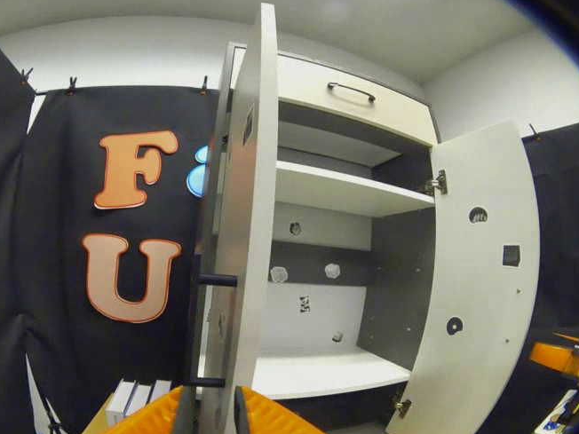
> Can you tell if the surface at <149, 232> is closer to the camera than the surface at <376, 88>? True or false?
false
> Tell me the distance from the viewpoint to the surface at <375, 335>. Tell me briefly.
The depth is 215 millimeters.
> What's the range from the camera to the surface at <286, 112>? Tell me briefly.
169 millimeters.
